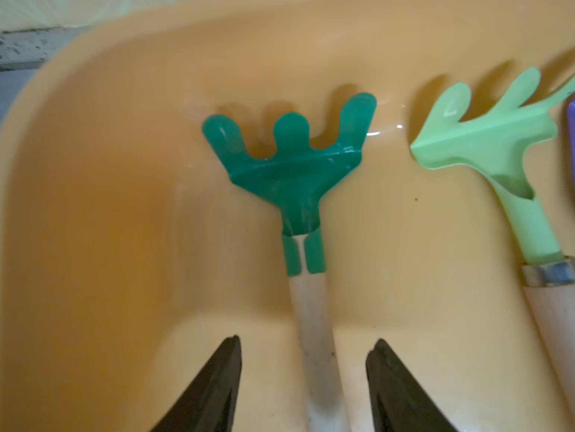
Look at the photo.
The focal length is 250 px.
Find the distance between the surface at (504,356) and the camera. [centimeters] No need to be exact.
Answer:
12
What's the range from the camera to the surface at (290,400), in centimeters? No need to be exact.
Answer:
12
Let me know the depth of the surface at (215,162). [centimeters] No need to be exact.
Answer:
14
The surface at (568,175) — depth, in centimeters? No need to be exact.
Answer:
12
